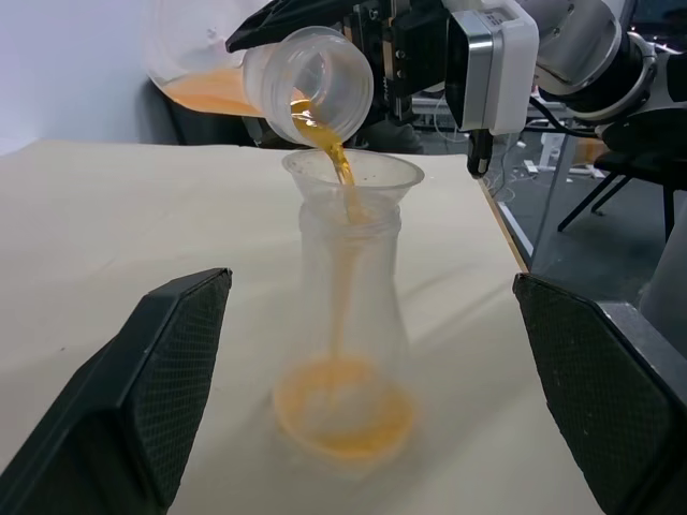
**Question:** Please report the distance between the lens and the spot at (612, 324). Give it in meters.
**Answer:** 0.068 meters

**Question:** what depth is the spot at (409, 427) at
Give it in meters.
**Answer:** 0.228 meters

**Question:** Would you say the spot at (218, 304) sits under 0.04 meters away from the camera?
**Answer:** No

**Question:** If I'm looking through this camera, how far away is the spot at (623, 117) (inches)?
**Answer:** 12.0 inches

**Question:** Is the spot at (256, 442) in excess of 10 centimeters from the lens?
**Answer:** Yes

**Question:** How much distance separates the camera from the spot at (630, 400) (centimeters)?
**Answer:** 6.3 centimeters

